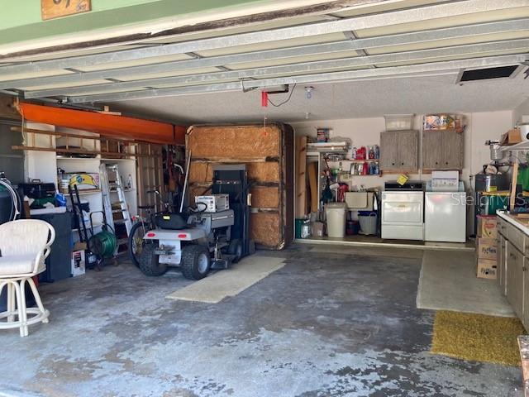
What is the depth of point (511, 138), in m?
5.457
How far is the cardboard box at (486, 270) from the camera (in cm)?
552.0
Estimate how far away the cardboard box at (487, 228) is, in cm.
547.7
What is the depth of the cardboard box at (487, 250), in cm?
547.7
